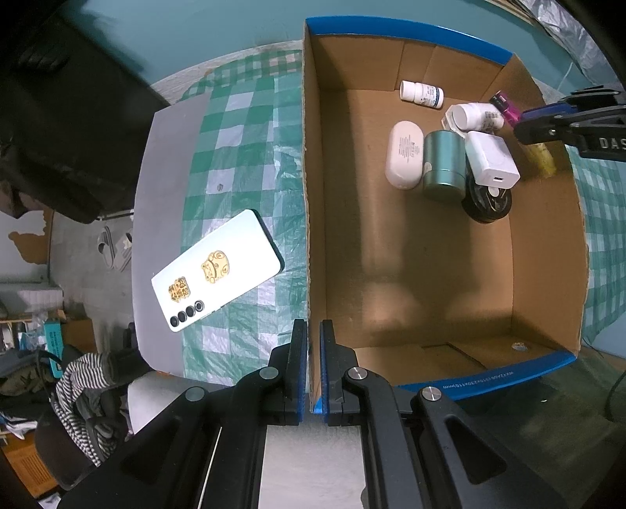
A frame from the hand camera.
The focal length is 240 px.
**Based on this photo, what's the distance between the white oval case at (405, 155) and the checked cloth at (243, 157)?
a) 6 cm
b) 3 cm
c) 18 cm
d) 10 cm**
c) 18 cm

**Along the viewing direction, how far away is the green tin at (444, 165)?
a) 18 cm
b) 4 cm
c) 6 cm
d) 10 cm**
a) 18 cm

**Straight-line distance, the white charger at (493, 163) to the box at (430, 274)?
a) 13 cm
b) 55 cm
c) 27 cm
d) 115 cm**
a) 13 cm

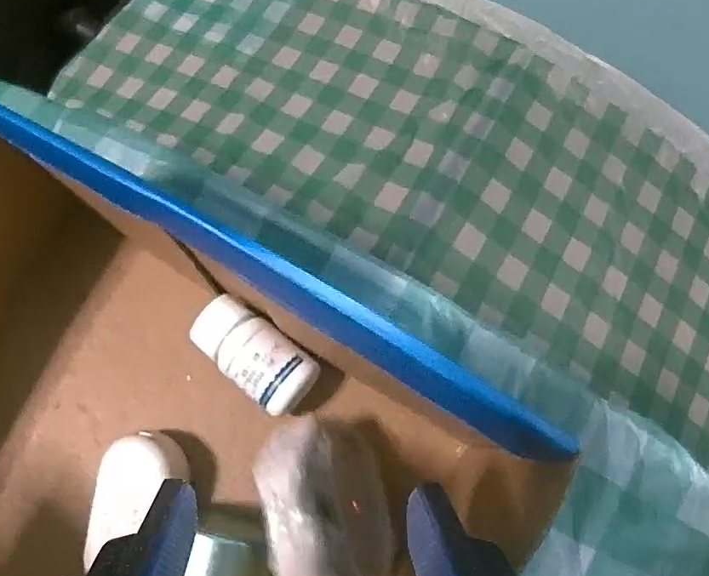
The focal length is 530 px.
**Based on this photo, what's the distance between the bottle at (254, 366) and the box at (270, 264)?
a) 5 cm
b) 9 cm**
b) 9 cm

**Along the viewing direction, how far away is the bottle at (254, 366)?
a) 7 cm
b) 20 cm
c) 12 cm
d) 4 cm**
b) 20 cm

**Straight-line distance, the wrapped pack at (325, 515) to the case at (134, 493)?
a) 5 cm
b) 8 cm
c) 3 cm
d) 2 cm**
b) 8 cm

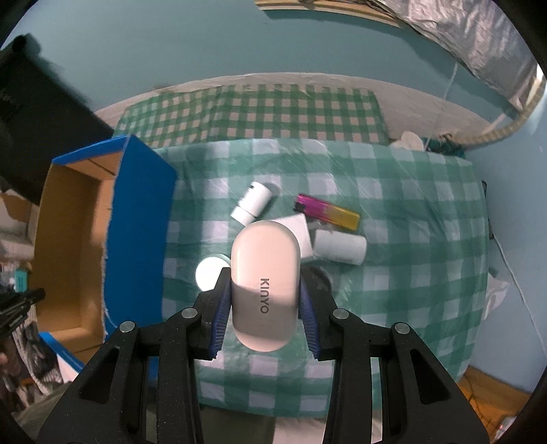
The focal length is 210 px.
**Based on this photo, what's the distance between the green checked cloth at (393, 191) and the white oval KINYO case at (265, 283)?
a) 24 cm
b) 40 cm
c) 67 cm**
a) 24 cm

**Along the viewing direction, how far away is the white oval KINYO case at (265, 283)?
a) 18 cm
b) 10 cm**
b) 10 cm

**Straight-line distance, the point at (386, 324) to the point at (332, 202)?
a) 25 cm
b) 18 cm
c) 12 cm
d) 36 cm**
b) 18 cm

